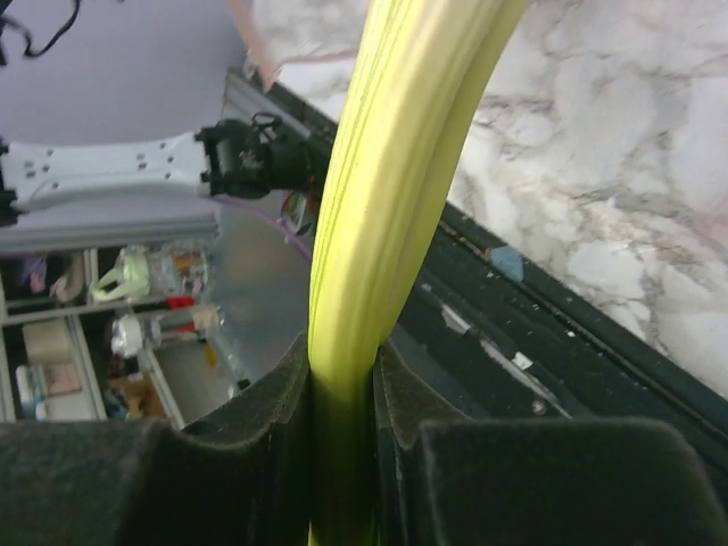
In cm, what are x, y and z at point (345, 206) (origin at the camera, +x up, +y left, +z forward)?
(1.5, 0.5, 9.7)

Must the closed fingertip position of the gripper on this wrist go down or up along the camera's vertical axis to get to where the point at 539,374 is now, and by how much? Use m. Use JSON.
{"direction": "down", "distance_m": 0.067}

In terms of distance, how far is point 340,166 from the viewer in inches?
3.89

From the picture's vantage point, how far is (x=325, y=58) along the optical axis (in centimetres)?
55.8

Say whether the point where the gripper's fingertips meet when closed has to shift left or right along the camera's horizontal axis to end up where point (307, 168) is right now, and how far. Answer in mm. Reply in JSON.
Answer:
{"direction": "left", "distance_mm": 73}

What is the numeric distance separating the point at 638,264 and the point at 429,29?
29.7 centimetres

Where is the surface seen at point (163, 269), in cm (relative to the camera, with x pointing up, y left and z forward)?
(1.3, 40.0, 87.2)

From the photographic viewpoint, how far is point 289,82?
62.8 cm

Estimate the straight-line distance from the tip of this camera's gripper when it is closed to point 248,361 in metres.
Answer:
0.764

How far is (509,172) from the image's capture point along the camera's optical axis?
0.384m

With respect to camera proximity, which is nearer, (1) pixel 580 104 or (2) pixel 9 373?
(1) pixel 580 104

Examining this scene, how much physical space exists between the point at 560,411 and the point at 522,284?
0.365 ft

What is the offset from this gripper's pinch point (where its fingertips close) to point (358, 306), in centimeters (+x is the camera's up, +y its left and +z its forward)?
(1.3, -0.4, -4.8)

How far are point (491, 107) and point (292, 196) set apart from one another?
1.111 feet

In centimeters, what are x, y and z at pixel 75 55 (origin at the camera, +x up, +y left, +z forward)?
(31.4, 41.5, 62.9)

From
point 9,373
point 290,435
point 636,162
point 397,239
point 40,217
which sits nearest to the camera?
point 290,435

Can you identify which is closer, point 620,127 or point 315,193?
point 620,127

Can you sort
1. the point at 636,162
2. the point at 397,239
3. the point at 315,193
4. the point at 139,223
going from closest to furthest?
the point at 397,239 < the point at 636,162 < the point at 315,193 < the point at 139,223

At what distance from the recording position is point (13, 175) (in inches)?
17.32

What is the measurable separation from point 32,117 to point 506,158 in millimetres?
672

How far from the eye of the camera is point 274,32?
2.104 feet

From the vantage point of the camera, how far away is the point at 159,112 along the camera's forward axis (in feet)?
2.424

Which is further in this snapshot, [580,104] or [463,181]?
[463,181]

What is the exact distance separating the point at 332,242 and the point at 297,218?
0.562 metres

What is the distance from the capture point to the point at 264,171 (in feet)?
1.765

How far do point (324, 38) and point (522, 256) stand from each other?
14.77 inches

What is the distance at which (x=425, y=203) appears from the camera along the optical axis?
10.2cm
